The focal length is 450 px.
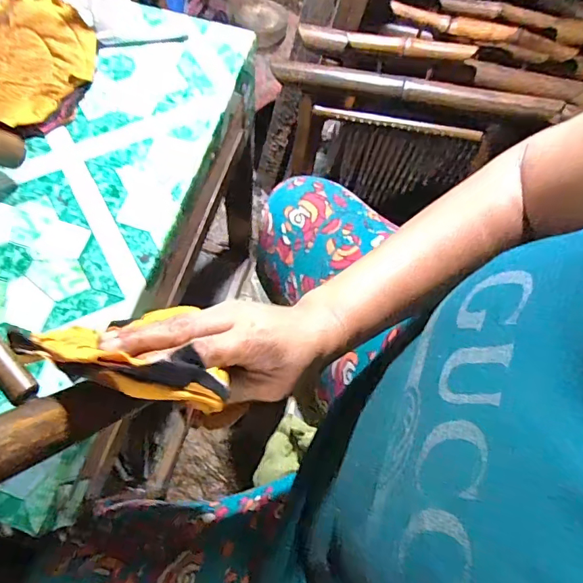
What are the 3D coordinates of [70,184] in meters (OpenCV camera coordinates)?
(-0.219, -0.105, 0.429)

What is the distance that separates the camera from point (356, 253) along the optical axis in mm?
503

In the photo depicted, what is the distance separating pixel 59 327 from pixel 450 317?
30.6 centimetres

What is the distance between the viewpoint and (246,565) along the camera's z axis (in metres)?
0.385

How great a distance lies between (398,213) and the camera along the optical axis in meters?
0.897

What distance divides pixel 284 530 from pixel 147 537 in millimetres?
129

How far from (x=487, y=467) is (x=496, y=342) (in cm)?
6.3

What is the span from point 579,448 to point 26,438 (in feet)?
0.722

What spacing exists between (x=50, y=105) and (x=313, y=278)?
0.331 meters

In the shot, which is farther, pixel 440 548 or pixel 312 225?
pixel 312 225

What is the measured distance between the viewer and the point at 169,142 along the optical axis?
45.9cm

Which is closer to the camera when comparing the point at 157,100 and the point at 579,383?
the point at 579,383

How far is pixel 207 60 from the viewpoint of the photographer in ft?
1.641

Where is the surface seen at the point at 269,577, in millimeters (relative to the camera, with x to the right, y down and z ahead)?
(-20, 247, 379)

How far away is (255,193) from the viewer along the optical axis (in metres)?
1.120

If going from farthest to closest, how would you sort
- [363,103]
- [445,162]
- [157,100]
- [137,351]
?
[445,162], [363,103], [157,100], [137,351]

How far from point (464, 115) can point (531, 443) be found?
55.2 centimetres

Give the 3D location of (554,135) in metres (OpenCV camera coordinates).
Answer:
(0.179, -0.107, 0.347)

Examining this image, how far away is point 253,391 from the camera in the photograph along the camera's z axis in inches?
11.17

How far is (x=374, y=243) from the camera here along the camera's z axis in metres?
0.510

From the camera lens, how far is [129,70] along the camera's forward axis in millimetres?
492

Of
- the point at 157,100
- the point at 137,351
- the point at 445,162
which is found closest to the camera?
the point at 137,351

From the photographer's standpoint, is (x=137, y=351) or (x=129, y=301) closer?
(x=137, y=351)
